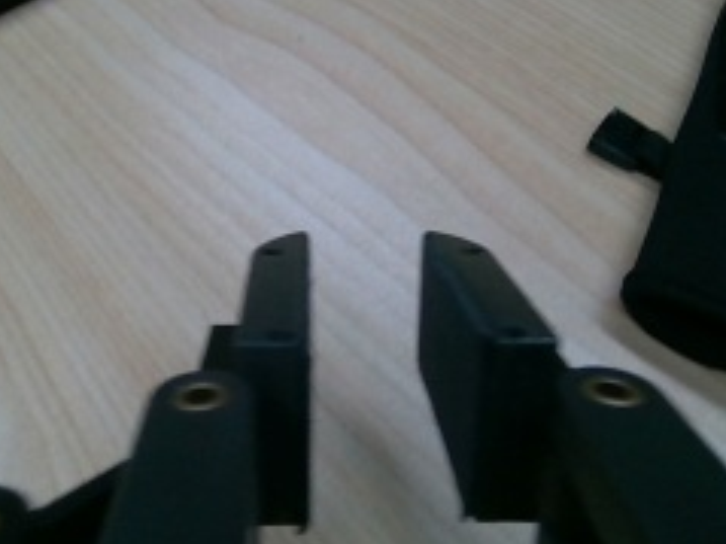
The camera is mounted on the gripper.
pixel (533, 420)/pixel (618, 86) farther from lens: pixel (618, 86)
lens-to-pixel (71, 454) distance: 12.4cm
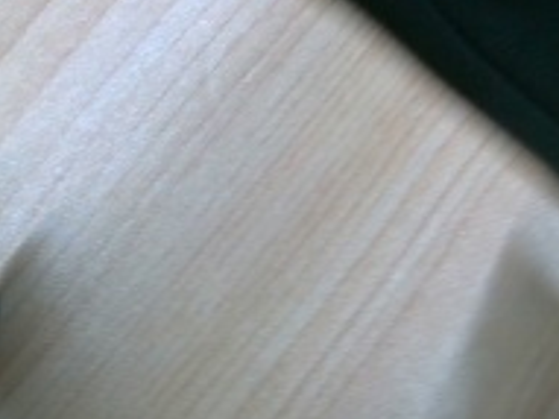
lens-to-pixel (548, 232) distance: 10.7cm
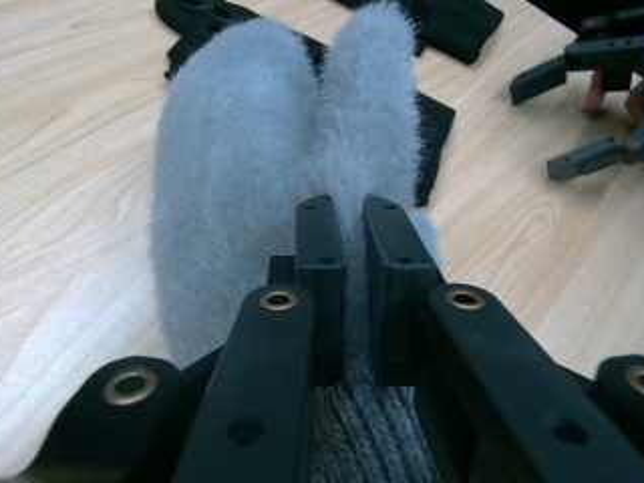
lens-to-mitten at (272, 151) distance: 15.1cm
